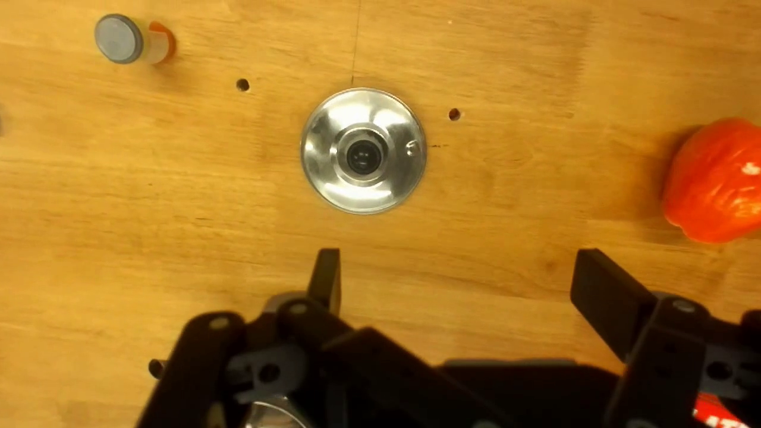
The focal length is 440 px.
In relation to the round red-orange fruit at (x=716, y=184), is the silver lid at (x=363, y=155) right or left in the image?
left
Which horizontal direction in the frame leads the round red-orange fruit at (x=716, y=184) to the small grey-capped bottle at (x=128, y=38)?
left
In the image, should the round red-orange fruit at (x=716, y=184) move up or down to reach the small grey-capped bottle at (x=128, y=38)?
up
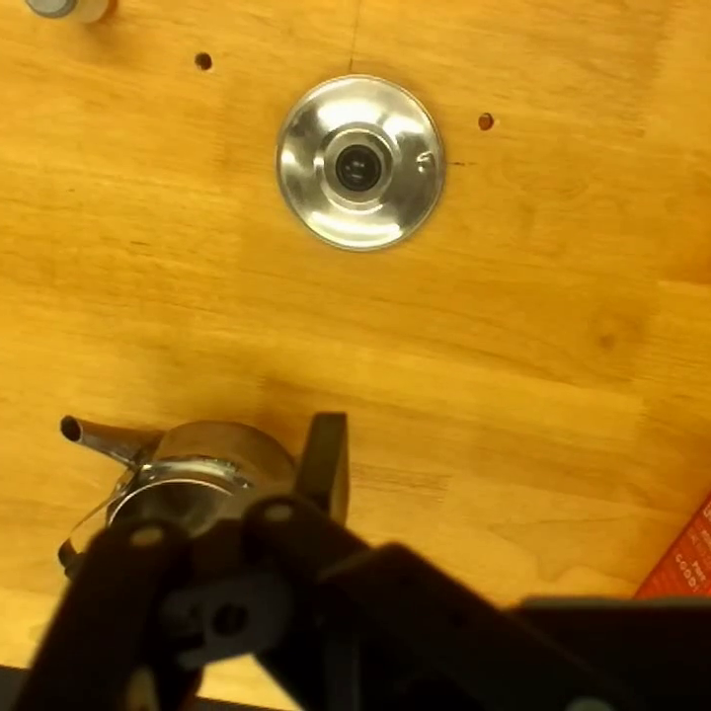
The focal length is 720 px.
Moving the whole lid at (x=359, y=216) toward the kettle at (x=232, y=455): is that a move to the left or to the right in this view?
left
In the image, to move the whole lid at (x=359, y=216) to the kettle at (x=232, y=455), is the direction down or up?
down
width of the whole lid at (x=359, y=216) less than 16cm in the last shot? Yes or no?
yes
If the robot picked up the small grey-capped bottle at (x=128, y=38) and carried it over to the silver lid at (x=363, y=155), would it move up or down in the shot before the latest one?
down
